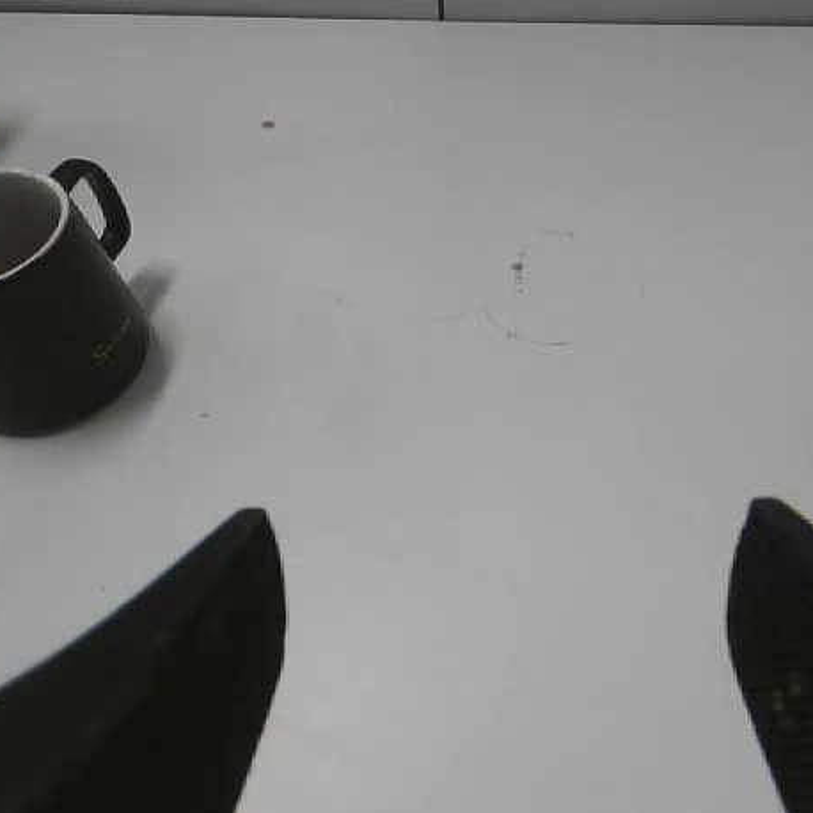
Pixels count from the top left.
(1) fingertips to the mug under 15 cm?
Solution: no
